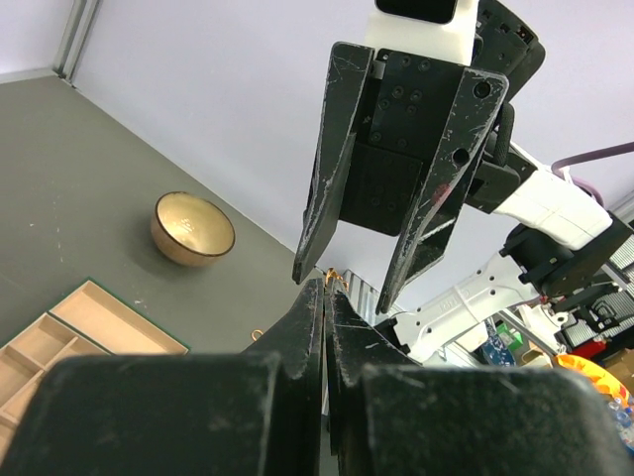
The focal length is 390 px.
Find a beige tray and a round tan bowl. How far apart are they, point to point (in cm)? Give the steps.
Beige tray: pixel (91, 309), depth ≈ 46.3 cm
Round tan bowl: pixel (192, 232), depth ≈ 64.1 cm
Offset in the image plane ≈ 11.5 cm
Depth offset = 64.1 − 46.3 = 17.8 cm
Total distance = √(offset in the image plane² + depth offset²) = √(11.5² + 17.8²) = 21.2 cm
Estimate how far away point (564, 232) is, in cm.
42.7
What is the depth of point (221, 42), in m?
0.715
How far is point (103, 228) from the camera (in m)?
0.558
